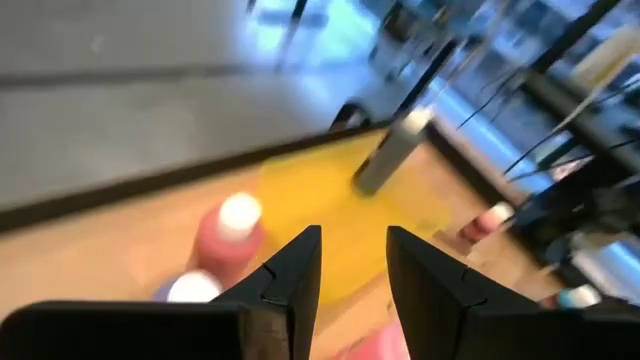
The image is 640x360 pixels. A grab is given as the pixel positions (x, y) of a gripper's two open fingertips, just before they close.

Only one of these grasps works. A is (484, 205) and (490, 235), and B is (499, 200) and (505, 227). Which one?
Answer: A

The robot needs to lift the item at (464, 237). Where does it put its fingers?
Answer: [[479, 209], [500, 234]]

